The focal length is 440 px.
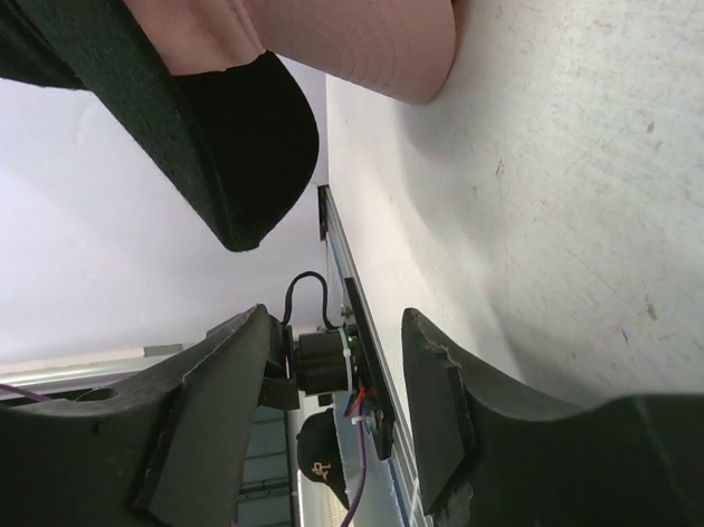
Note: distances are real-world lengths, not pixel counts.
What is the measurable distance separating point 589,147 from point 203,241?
0.664m

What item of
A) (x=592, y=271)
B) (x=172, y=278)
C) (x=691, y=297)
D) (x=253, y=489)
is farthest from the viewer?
(x=253, y=489)

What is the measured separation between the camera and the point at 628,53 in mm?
83

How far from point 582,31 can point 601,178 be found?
3.2 centimetres

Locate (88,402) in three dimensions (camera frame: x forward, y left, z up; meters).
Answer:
(0.071, 0.043, -0.023)

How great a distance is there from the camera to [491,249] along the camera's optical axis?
14.8 centimetres

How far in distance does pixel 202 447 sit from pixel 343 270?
1.527ft

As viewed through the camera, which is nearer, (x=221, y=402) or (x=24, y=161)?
(x=221, y=402)

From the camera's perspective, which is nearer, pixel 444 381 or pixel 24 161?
pixel 444 381

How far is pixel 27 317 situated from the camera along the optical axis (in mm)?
713

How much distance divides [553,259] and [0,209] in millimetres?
743

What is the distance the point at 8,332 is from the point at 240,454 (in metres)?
0.811

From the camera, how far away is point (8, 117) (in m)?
0.546

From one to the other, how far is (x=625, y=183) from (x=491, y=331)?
7.9 centimetres

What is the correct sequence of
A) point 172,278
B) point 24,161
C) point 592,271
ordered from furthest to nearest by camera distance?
1. point 172,278
2. point 24,161
3. point 592,271

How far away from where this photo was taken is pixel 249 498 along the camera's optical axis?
2586 millimetres

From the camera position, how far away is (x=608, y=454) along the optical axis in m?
0.040

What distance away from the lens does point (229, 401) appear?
105mm

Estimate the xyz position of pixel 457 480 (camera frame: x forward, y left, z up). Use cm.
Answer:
(7.9, -1.9, -4.0)

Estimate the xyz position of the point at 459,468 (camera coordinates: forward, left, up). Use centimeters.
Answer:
(7.7, -1.9, -3.6)

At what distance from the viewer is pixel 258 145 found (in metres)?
0.136

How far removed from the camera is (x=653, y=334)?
0.083 metres

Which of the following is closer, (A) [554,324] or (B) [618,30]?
(B) [618,30]
